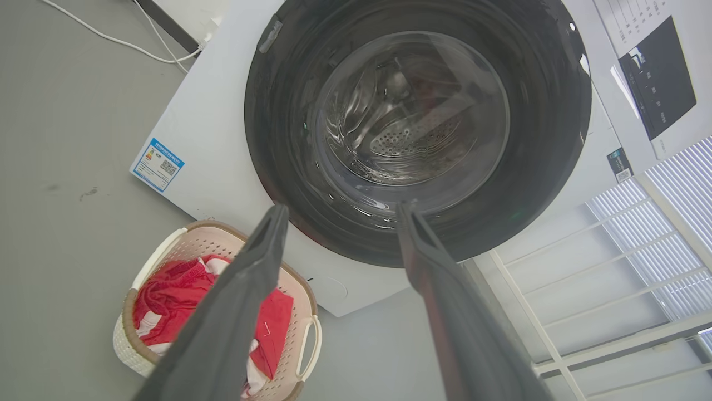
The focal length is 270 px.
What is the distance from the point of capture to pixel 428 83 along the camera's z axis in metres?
0.43

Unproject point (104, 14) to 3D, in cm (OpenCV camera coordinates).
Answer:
(-73.4, -52.9, 75.8)

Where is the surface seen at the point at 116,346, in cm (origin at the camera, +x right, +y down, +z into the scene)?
(-32.6, 21.1, 35.8)

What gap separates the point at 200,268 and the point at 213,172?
0.593 ft

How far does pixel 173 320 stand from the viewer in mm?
419

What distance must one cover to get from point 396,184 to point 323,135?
17.6cm

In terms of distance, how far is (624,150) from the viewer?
41.9cm

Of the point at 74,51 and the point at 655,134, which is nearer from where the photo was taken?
the point at 655,134

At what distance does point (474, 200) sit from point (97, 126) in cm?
79.2

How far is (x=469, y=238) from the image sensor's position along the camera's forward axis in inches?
18.94

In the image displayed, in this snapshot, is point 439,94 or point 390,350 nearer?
point 439,94

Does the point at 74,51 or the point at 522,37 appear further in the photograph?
the point at 74,51

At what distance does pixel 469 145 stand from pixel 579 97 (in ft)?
0.52

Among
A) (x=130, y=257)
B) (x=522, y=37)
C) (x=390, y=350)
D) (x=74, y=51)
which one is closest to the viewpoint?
(x=522, y=37)

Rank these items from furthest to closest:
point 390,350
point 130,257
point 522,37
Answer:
point 390,350, point 130,257, point 522,37

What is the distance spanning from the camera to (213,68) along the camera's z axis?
16.19 inches

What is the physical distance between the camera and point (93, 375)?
371mm

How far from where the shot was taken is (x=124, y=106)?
25.76 inches

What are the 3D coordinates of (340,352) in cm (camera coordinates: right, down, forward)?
(-3.4, 43.0, 72.9)

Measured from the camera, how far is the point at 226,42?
388 mm

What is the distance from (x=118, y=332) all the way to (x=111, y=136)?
1.510ft

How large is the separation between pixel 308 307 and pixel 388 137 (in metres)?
0.37

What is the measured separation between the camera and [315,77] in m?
0.40
